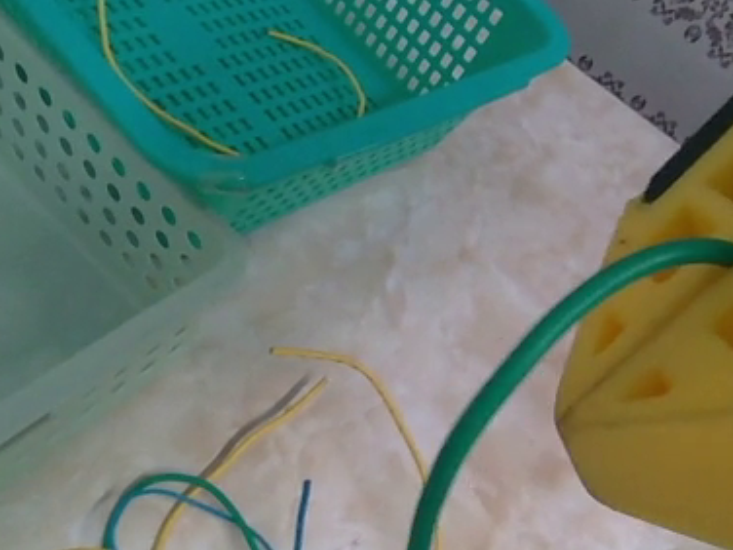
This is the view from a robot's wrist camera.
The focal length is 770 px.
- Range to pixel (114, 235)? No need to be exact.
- 35 centimeters
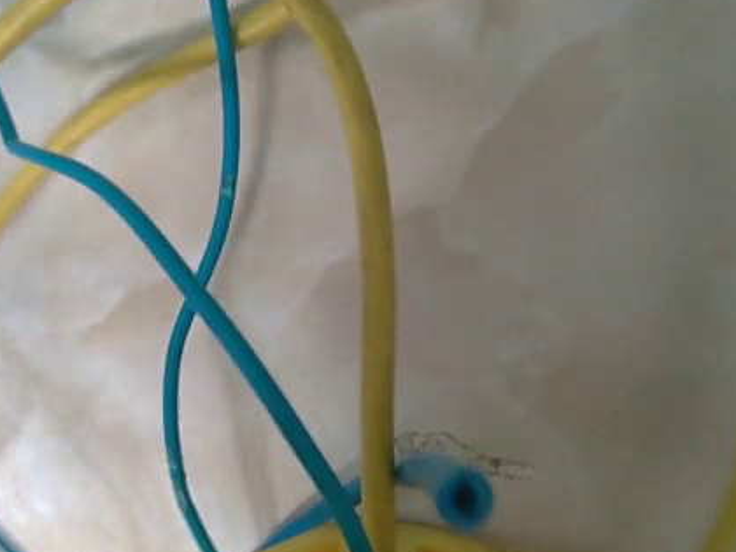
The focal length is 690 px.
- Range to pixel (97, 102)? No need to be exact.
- 9 centimeters
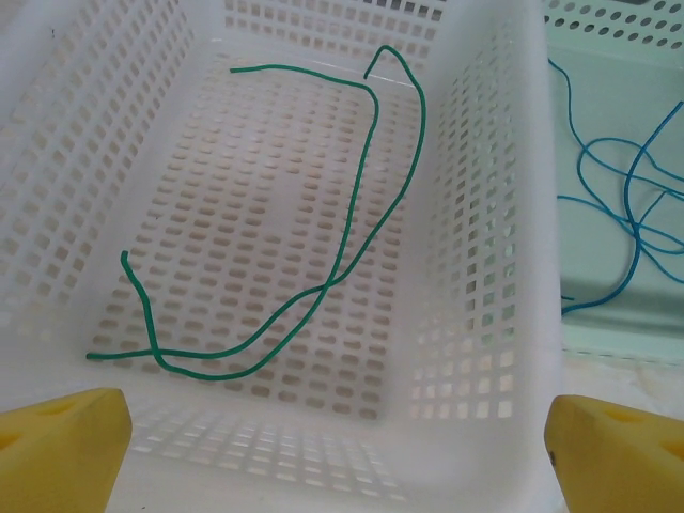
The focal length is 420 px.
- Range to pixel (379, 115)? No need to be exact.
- 33 centimeters
